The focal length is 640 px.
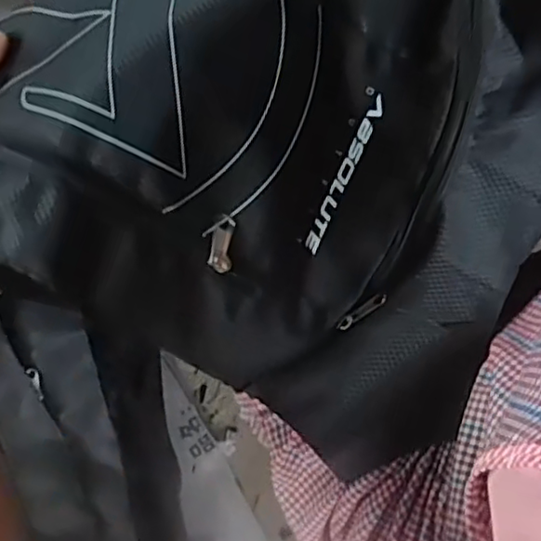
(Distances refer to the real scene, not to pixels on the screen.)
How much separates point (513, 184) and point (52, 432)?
43.3 cm

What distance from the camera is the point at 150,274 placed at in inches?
13.25

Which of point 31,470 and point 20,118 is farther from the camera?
point 31,470

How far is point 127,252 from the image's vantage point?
0.331m

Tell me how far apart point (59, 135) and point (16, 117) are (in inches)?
1.19

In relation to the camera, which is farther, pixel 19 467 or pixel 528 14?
pixel 19 467

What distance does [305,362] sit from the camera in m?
0.360

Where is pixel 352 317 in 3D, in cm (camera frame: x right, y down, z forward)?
(4.9, 2.8, 37.2)

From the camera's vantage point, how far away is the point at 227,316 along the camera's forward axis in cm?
35.1

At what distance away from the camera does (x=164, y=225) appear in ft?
1.098

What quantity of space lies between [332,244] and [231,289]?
64 mm

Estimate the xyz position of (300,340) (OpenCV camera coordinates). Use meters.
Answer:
(0.018, 0.040, 0.360)

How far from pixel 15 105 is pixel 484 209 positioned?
261 millimetres

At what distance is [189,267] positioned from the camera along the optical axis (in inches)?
13.49

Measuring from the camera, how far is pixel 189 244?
340 millimetres

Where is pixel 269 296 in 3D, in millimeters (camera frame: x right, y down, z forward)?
(0, 15, 356)

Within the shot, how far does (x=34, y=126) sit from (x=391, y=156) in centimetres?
19.4

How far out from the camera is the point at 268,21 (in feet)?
1.091

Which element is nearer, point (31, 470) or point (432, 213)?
point (432, 213)

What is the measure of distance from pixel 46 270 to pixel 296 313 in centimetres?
13.4

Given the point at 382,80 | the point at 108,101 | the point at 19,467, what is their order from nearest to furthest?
the point at 108,101 → the point at 382,80 → the point at 19,467

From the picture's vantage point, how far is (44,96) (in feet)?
1.087

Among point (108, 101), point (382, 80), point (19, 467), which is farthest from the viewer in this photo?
point (19, 467)
